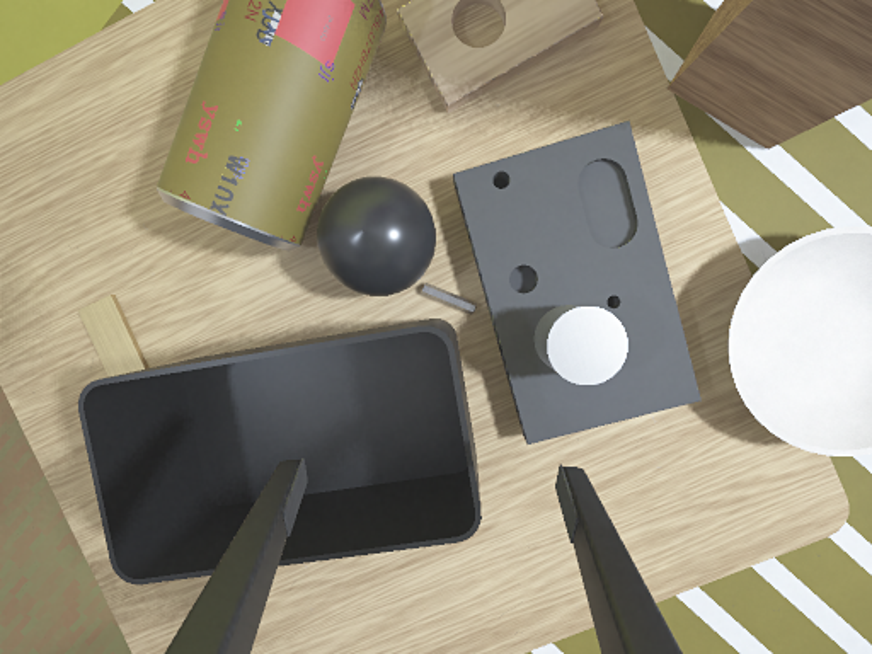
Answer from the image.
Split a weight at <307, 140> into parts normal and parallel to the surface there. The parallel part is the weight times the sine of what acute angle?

around 58°

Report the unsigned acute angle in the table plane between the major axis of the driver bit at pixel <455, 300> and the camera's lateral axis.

around 22°

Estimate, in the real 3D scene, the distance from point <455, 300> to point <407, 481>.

around 10 centimetres

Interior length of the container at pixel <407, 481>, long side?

around 15 centimetres

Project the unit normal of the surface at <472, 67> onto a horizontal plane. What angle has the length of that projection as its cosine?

around 90°

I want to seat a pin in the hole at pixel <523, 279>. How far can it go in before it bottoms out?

around 1 centimetre

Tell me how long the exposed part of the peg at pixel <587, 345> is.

around 4 centimetres

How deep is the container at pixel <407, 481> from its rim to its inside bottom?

around 7 centimetres

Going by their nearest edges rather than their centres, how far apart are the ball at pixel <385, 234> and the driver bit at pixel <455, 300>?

around 1 centimetre

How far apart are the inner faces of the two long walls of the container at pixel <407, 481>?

around 8 centimetres

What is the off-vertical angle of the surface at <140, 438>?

around 0°

